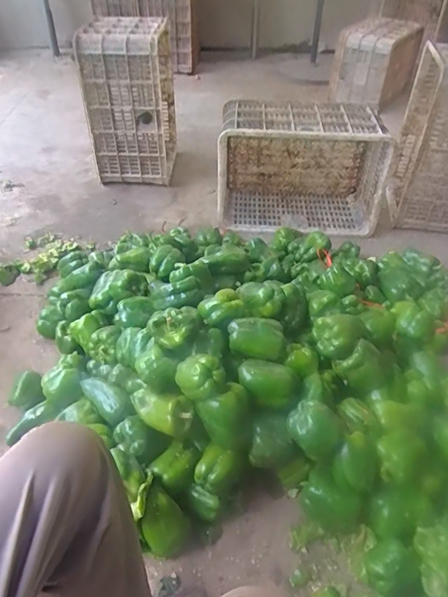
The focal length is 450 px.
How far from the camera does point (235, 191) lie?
197.6 centimetres

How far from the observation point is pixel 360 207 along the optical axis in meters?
1.861

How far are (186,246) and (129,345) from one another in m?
0.551

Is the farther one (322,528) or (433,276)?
(433,276)

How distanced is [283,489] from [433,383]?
1.480 feet

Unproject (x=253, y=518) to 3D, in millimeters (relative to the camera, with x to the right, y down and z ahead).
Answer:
(58, 432, 886)

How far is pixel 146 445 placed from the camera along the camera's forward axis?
87.2cm

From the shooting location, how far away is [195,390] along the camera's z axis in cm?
80.3

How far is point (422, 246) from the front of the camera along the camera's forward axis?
1.819 m

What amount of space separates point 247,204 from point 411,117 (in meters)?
0.805

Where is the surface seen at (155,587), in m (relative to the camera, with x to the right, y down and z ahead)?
(-0.121, 0.510, 0.797)

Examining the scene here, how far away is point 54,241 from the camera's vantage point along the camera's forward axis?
169.6 centimetres

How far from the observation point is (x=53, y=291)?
1301 mm

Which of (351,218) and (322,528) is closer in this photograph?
(322,528)

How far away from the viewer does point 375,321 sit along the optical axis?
113.8 centimetres

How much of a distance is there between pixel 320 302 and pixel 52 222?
3.912ft

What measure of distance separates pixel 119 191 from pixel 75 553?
68.50 inches

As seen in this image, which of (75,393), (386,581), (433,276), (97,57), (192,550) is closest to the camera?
(386,581)

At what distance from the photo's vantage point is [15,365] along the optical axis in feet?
3.993

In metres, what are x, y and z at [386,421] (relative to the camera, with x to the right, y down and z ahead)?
(0.325, 0.246, 0.907)

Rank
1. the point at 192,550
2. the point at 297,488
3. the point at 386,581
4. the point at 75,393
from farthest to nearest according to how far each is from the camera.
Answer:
the point at 75,393, the point at 297,488, the point at 192,550, the point at 386,581

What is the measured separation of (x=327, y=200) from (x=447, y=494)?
1.374 meters
